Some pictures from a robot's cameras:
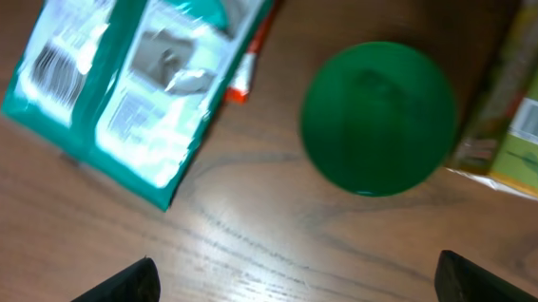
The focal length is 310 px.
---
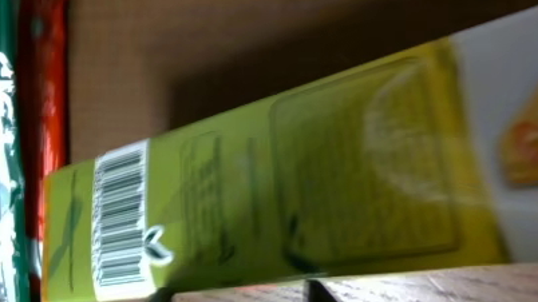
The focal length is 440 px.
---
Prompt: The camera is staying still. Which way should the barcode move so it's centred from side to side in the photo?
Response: Right.

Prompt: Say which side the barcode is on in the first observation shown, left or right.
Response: Left.

